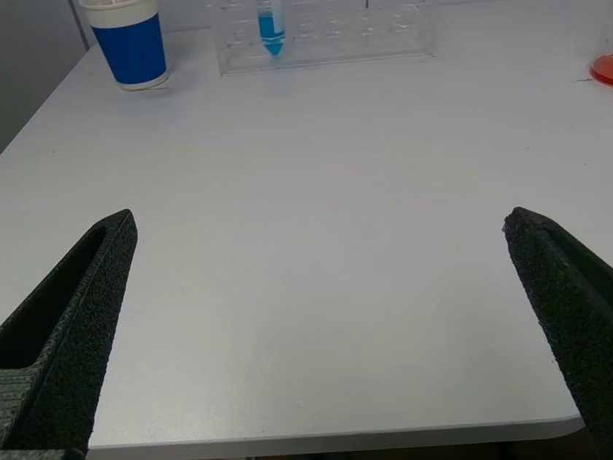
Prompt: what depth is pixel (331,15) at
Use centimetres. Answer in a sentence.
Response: By my estimate, pixel (331,15) is 61.3 centimeters from the camera.

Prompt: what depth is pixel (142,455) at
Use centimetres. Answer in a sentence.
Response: By my estimate, pixel (142,455) is 22.1 centimeters from the camera.

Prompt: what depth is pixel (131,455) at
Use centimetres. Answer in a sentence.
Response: By my estimate, pixel (131,455) is 22.0 centimeters from the camera.

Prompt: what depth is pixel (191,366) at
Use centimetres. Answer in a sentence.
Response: By my estimate, pixel (191,366) is 24.7 centimeters from the camera.

